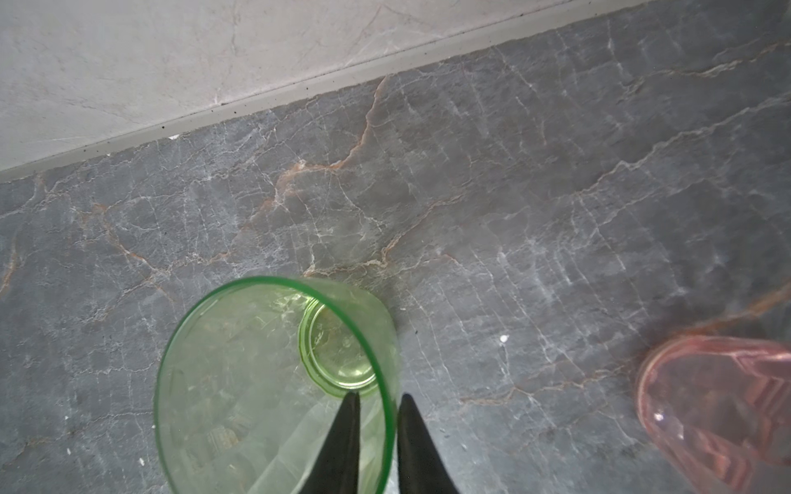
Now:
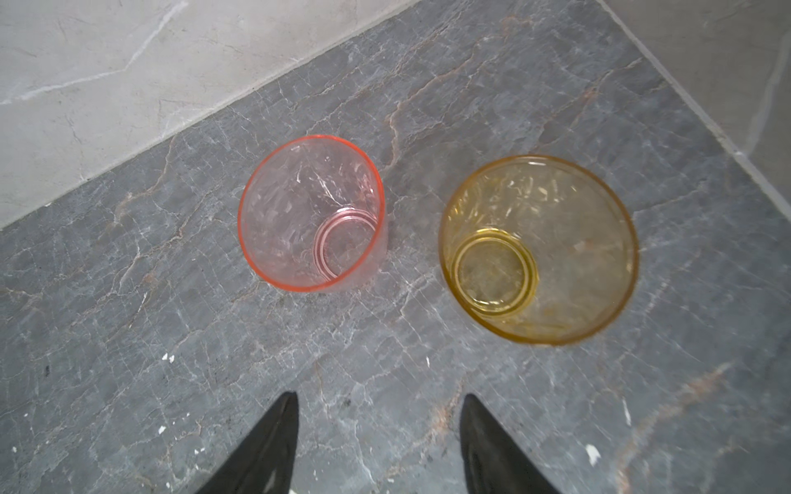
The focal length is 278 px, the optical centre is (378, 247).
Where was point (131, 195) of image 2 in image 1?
[304, 165]
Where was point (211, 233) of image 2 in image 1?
[438, 276]
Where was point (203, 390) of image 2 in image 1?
out of view
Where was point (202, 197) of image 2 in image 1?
[426, 208]
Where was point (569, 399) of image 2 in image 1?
out of view
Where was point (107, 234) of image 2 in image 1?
[264, 217]
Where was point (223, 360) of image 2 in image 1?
hidden
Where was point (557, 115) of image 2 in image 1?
out of view
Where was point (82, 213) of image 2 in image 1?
[225, 169]
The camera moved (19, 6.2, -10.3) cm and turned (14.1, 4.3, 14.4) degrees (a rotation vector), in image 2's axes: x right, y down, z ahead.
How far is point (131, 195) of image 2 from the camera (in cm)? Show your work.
Match in image 1: (304, 165)
Lens distortion: small
Without the rotation = (304, 165) rotated by (-14.1, -4.3, -14.4) degrees = (275, 257)
Shift in x = 275 - 131 = 144 px
Pixels from centre = 275 - 378 = -103 px
Depth = (focal length * move right - pixels from centre * move ahead) / shift = (278 * 19 - (-103) * (-10.3)) / 144 = (5282 - 1060.9) / 144 = 4221.1 / 144 = 29.3 cm
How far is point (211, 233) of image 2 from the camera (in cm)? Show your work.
Match in image 1: (438, 276)
Lens distortion: small
Without the rotation = (438, 276) rotated by (-14.1, -4.3, -14.4) degrees = (433, 333)
Shift in x = 433 - 211 = 222 px
Pixels from centre = 433 - 378 = 55 px
Depth = (focal length * move right - pixels from centre * move ahead) / shift = (278 * 19 - 55 * (-10.3)) / 222 = (5282 - (-566.5)) / 222 = 5848.5 / 222 = 26.3 cm
